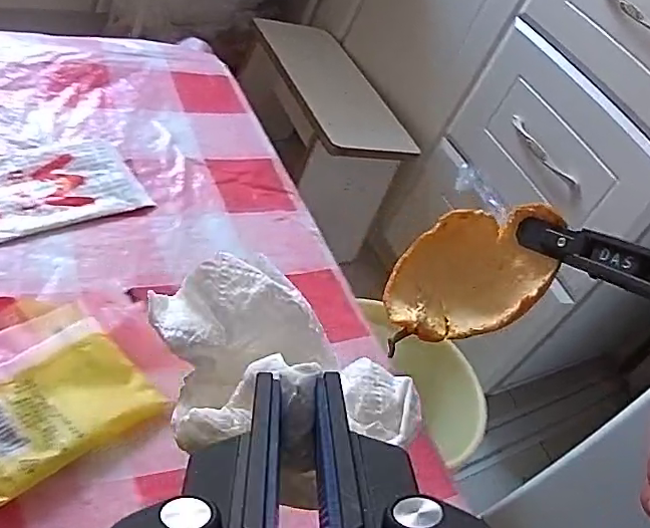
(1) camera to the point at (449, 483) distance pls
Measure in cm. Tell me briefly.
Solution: The point at (449, 483) lies at roughly 32.6 cm from the camera.
